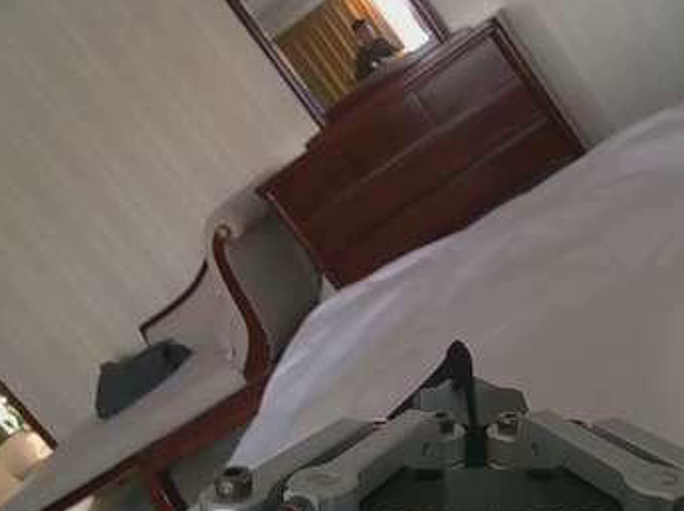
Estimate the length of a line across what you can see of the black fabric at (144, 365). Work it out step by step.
Physical size: about 44.7 cm
Edge pixels: (96, 398), (177, 344)
Size in the image = sqrt((177 - 96)^2 + (398 - 344)^2) = 97 px
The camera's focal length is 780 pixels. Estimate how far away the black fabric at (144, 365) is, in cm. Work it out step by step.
Distance from the camera = focal length * physical size / size in the image = 780 * 44.7 / 97 = 359.4 cm
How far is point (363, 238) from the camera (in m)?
3.122
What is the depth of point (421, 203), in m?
3.045
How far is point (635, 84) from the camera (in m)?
3.234
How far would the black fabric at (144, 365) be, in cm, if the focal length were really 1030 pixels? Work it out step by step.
Distance from the camera = focal length * physical size / size in the image = 1030 * 44.7 / 97 = 474.6 cm
